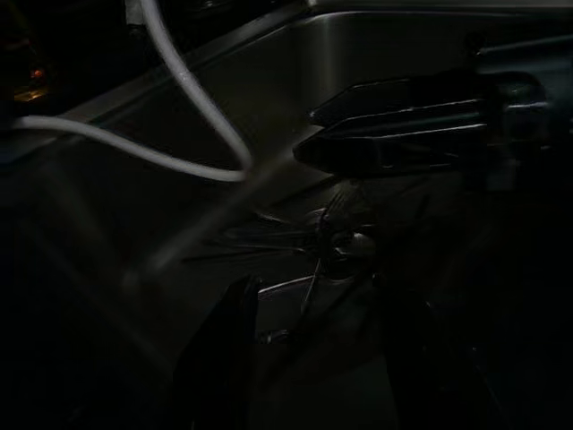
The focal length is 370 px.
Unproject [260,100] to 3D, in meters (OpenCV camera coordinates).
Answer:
(-0.041, -0.156, 0.497)

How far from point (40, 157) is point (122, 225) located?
0.102m

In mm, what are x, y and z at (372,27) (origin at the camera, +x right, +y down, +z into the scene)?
(113, -260, 503)

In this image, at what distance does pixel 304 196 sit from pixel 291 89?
0.159 meters

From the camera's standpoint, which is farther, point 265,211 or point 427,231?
point 265,211

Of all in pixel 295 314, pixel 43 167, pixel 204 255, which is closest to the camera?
pixel 43 167

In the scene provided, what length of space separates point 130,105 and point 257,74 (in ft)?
0.581

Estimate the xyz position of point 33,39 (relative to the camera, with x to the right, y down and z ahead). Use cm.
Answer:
(-23.7, -16.1, 33.3)

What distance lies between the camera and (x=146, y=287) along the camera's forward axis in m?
0.401

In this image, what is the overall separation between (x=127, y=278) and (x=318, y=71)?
0.387 metres

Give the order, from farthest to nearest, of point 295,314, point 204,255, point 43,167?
point 204,255, point 295,314, point 43,167

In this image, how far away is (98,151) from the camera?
1.150 feet

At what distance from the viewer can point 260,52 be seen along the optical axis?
0.474m

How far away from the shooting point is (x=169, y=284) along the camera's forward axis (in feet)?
1.378

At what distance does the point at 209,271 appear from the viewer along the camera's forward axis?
1.437 feet

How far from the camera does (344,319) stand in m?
0.365

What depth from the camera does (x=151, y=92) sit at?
385 mm

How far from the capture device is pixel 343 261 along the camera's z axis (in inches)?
16.61

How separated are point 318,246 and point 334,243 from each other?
0.066 ft

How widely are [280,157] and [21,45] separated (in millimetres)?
330

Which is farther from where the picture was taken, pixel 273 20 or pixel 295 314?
pixel 273 20

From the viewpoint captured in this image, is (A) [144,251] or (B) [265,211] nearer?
(A) [144,251]

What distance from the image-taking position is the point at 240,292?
3.80 inches
